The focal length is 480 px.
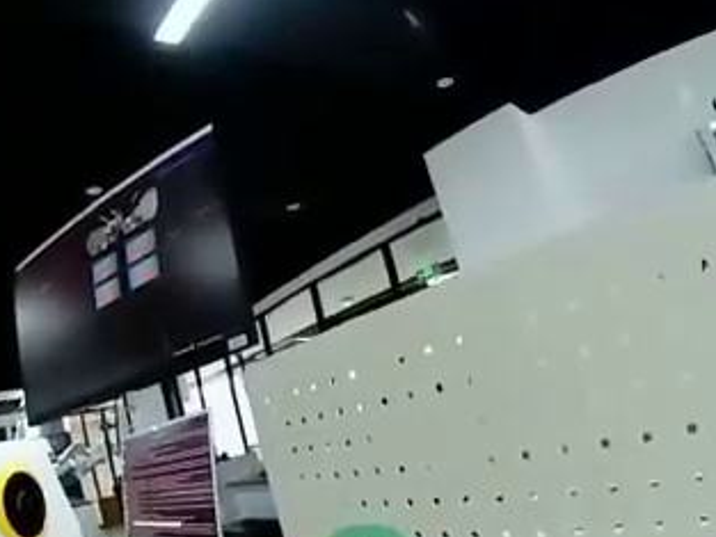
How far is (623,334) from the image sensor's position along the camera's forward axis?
223 mm

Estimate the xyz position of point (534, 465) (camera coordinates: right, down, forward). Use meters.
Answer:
(0.104, 0.112, 0.253)

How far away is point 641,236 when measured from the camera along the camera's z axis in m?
0.218

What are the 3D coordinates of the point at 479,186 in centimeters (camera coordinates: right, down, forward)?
(73.7, -52.5, 290.8)

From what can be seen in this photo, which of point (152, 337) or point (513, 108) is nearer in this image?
point (152, 337)

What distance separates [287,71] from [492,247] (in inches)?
61.12

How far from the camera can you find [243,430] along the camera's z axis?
4.622 metres

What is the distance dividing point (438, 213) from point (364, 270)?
3.316 feet

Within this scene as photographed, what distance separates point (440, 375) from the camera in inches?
12.02

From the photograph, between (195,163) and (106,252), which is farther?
(106,252)

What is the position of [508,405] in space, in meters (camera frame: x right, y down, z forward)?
(0.090, 0.079, 0.269)

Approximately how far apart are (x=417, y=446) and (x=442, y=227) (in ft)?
11.518

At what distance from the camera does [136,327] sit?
27.42 inches

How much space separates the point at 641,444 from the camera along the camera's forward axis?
0.686 feet

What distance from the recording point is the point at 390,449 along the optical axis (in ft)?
1.100

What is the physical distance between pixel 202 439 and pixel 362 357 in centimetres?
47.1

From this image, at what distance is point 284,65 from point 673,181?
2.148 meters

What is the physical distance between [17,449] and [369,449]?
0.889ft

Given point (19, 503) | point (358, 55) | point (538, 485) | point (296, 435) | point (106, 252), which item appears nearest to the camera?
point (19, 503)

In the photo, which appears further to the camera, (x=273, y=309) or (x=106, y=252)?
(x=273, y=309)

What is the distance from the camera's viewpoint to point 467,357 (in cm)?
29.2

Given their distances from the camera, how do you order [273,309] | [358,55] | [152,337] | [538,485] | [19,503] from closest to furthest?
[19,503] → [538,485] → [152,337] → [358,55] → [273,309]

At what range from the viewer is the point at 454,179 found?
9.967ft
